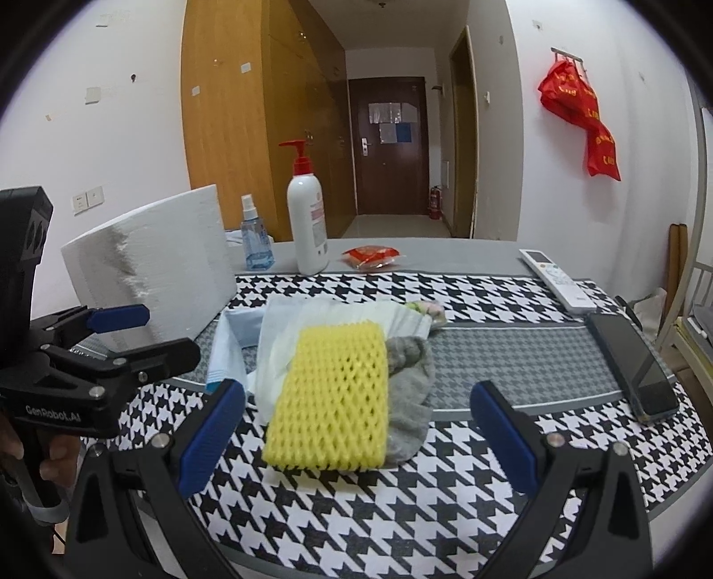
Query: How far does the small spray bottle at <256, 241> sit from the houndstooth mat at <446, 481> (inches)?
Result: 16.5 inches
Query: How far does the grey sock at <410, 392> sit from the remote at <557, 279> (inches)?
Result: 11.2 inches
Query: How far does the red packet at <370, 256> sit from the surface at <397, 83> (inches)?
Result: 148.3 inches
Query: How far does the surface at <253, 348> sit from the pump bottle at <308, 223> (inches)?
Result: 7.5 inches
